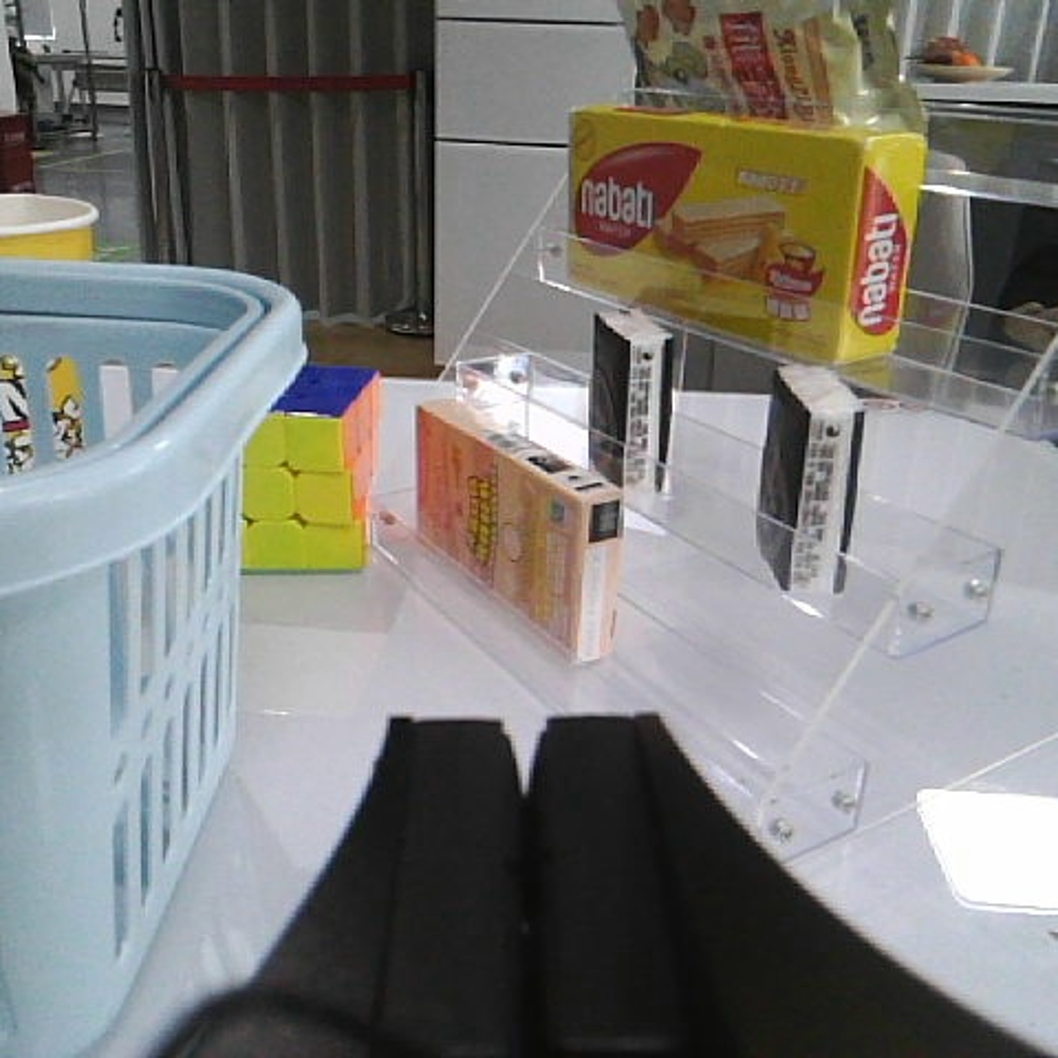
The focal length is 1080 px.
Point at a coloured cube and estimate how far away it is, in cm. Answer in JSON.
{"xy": [307, 463], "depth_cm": 55.2}
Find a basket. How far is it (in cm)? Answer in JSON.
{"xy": [23, 633], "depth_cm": 22.6}
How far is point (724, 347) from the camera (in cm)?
50.5
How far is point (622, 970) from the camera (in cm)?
8.0
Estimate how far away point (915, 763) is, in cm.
44.2
